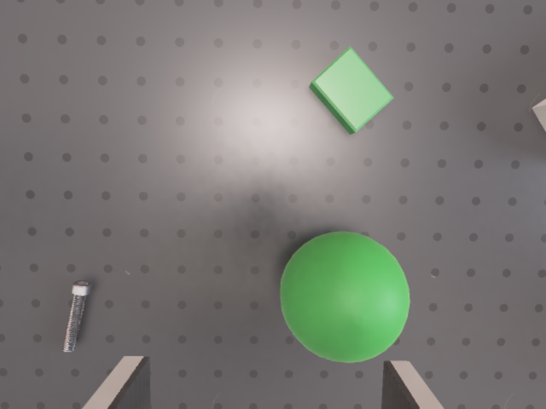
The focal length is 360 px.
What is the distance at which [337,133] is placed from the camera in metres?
0.189

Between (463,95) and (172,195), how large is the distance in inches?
6.42

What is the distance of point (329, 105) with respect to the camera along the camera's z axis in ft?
0.584

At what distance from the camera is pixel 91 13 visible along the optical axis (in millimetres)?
181

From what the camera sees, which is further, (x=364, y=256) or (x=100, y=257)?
(x=100, y=257)

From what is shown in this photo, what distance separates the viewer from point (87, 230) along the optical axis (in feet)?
0.629

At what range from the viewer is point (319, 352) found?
5.93 inches

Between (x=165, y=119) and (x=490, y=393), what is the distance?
0.779ft

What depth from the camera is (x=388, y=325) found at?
142 mm

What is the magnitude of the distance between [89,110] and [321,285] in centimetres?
14.7

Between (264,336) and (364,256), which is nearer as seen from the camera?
(364,256)

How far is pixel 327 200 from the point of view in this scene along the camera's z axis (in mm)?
192

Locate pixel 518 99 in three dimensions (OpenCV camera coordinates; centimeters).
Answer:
(13.0, -5.6, 18.9)

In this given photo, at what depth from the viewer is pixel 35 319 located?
196 mm

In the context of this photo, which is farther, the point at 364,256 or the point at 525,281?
the point at 525,281

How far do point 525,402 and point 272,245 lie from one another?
173mm

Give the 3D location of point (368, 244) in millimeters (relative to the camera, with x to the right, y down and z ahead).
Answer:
(42, 17, 154)
